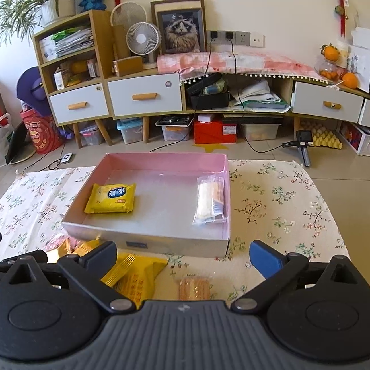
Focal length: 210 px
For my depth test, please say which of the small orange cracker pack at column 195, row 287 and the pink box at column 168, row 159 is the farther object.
pink box

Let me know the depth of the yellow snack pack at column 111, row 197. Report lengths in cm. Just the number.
34.8

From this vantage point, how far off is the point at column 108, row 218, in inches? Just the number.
13.6

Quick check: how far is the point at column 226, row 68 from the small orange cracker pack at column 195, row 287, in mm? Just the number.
936

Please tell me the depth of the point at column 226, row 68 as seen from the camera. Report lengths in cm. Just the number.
86.4

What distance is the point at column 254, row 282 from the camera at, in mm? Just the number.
246

